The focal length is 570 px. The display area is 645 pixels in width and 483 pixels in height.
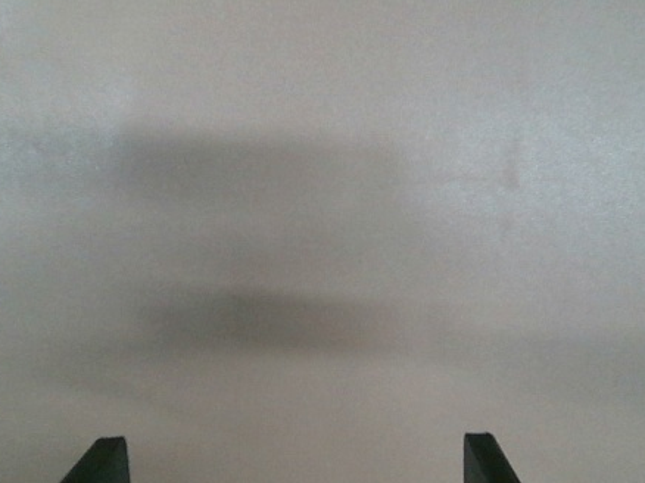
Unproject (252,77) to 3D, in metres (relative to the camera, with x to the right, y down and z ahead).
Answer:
(-0.036, -0.085, 0.295)

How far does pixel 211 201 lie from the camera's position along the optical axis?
30.6cm

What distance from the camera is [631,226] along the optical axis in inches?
11.27

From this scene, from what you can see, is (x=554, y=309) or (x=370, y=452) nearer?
(x=554, y=309)

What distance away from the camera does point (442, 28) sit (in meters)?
0.282

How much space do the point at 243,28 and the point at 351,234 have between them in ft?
0.393

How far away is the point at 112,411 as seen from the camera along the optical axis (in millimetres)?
329

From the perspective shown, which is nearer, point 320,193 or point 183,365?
point 320,193

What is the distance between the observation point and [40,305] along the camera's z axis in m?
0.324

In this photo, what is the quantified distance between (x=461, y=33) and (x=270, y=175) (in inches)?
4.76

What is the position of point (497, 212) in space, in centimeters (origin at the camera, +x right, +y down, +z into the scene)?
(9.0, -1.5, 29.2)

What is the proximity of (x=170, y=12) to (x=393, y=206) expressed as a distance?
0.504ft

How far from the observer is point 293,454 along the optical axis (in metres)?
0.321

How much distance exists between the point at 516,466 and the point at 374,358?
0.098 m

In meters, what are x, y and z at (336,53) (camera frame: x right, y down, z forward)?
(0.007, -0.096, 0.289)

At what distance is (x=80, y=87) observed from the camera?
12.01 inches

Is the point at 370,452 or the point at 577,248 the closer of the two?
the point at 577,248

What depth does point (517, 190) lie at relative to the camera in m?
0.289

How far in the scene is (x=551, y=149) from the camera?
285mm

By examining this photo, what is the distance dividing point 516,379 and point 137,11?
27.8 cm

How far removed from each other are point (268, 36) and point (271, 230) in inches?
3.95
